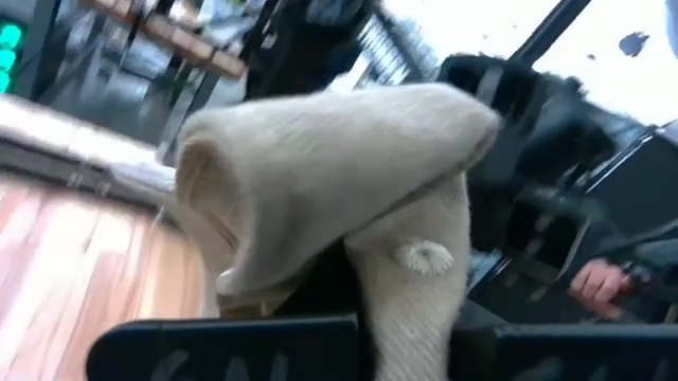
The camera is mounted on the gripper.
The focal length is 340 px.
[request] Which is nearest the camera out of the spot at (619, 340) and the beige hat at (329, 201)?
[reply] spot at (619, 340)
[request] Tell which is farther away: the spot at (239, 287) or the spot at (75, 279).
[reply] spot at (75, 279)
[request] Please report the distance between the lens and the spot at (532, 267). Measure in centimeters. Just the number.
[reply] 22.3
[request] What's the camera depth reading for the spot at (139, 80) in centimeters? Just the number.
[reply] 225.8
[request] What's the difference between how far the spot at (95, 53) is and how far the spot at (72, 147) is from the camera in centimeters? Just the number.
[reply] 154.4
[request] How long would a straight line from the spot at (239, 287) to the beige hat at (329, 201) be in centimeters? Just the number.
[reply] 2.9
